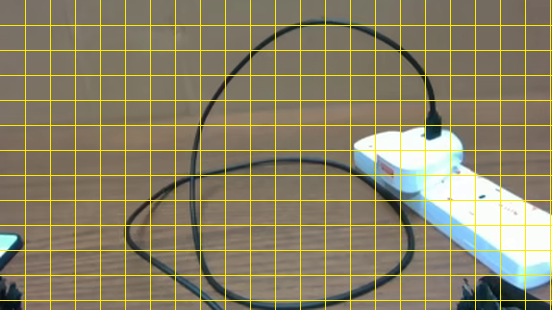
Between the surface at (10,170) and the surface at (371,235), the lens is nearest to the surface at (371,235).
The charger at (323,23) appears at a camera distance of 57.0 centimetres.
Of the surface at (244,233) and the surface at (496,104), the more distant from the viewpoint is the surface at (496,104).
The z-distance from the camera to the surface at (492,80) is 59.9 centimetres.
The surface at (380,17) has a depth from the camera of 56.9 centimetres.
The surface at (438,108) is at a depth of 58.5 centimetres.
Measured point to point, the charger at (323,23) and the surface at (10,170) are 43.1 centimetres apart.
